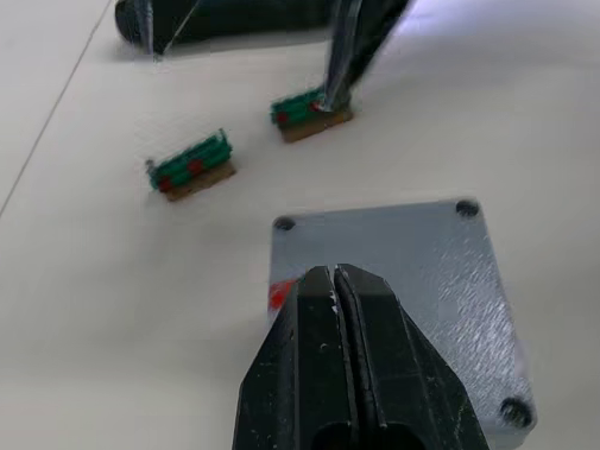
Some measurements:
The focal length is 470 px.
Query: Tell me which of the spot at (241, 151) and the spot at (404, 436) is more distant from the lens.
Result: The spot at (241, 151).
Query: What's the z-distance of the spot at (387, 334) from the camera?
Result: Around 67 mm.
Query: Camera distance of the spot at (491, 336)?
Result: Around 121 mm.
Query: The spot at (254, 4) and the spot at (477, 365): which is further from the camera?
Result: The spot at (254, 4).
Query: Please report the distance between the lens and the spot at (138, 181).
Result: Around 255 mm.
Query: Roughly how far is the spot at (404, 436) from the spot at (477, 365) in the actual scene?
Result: Around 69 mm.
